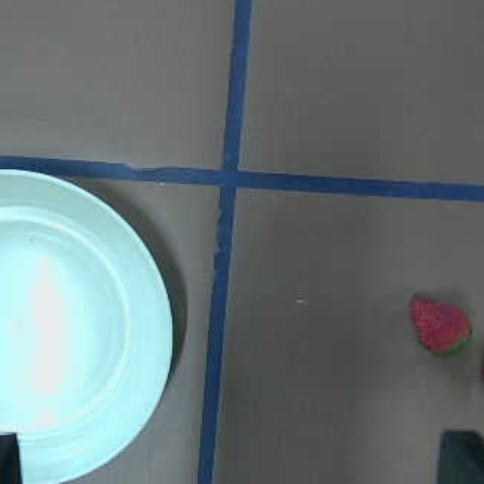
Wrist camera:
Q: Getting the pale mint plate @ (x=12, y=305) to the strawberry @ (x=441, y=325) means moving it which way on screen, right or left?
A: right
Q: Would the fingertips move past the strawberry @ (x=441, y=325) with the gripper advancing 20 inches? Answer yes or no.
A: yes
